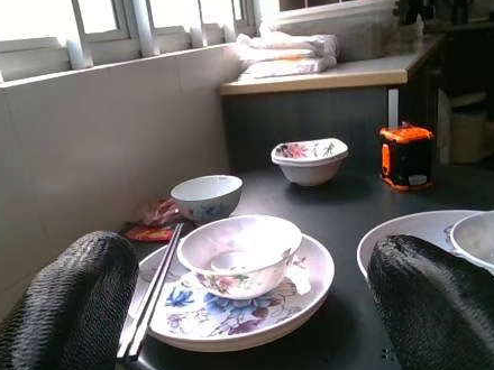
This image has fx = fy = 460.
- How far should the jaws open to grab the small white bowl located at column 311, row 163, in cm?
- Approx. 10.6 cm
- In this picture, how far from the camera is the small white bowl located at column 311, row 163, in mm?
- Approx. 748 mm
